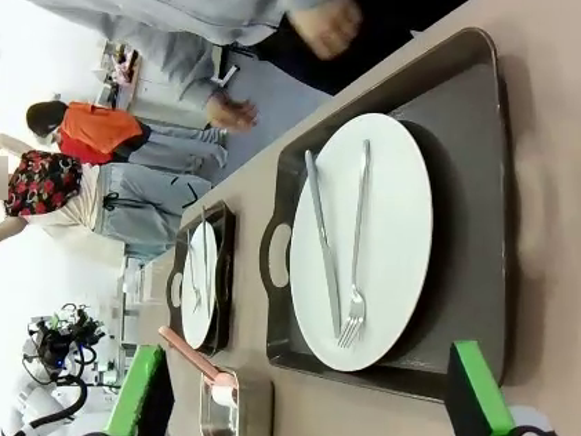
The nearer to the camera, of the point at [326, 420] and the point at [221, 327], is the point at [326, 420].
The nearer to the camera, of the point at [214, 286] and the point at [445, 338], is the point at [445, 338].
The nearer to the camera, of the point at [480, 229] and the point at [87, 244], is the point at [480, 229].
